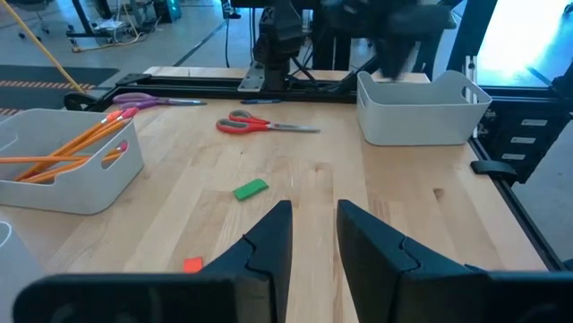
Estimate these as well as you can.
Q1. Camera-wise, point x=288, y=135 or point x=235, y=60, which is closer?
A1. Point x=288, y=135

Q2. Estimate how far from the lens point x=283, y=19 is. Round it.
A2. 55 cm

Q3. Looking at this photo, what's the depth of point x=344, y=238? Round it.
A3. 9 cm

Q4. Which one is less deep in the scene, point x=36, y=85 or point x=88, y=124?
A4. Point x=88, y=124

